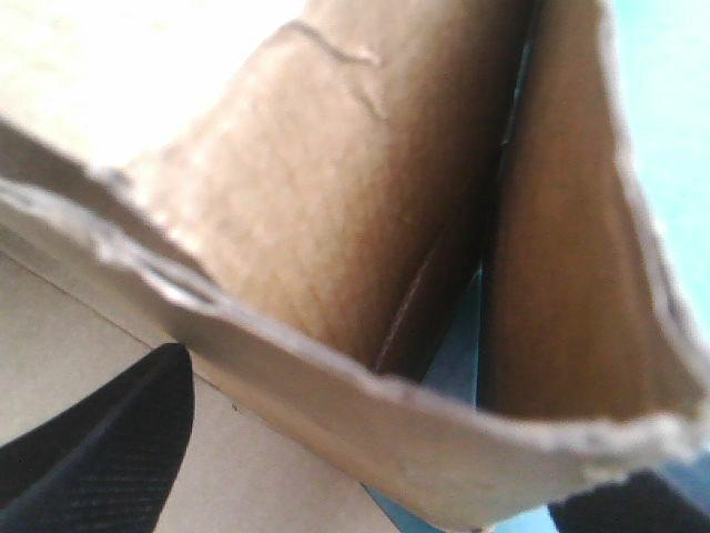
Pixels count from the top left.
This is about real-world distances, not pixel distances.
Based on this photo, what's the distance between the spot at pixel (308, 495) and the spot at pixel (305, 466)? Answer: Approximately 1.0 centimetres.
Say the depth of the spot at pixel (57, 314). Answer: Approximately 24.2 centimetres.
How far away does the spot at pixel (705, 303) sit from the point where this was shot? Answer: Approximately 22.2 centimetres.
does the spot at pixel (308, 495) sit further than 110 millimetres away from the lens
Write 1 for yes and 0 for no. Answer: 1
